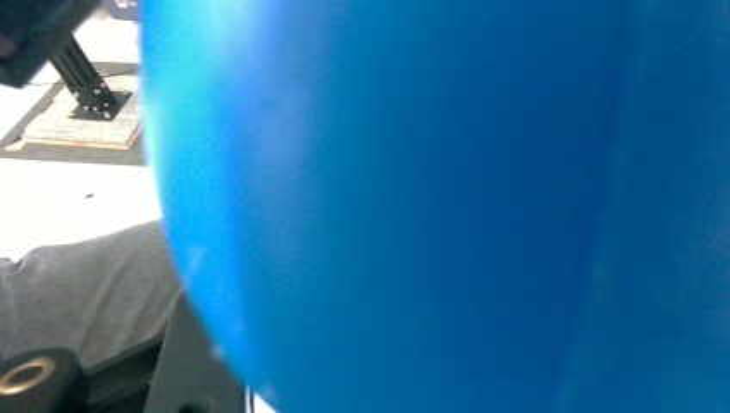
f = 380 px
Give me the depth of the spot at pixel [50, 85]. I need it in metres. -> About 1.43 m.
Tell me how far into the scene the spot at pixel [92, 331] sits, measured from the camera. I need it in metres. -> About 0.39 m.
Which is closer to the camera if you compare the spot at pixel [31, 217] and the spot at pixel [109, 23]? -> The spot at pixel [31, 217].
